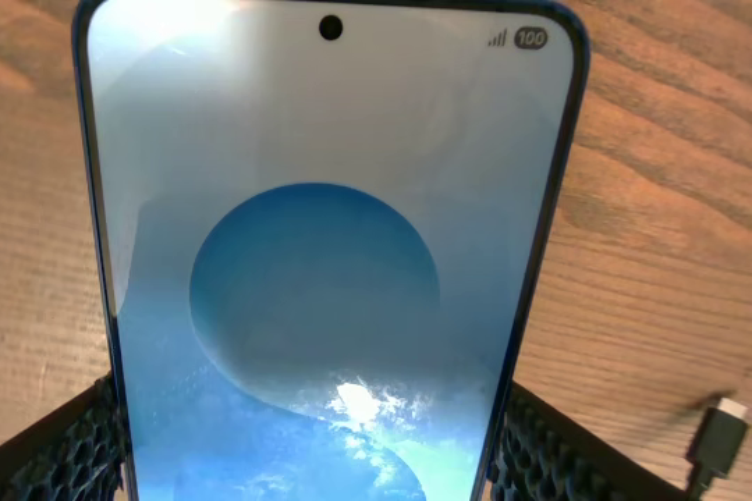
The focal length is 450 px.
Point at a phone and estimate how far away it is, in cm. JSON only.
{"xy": [326, 138], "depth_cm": 6.8}
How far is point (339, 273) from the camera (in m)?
0.075
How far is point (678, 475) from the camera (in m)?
0.177
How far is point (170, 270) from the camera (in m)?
0.075
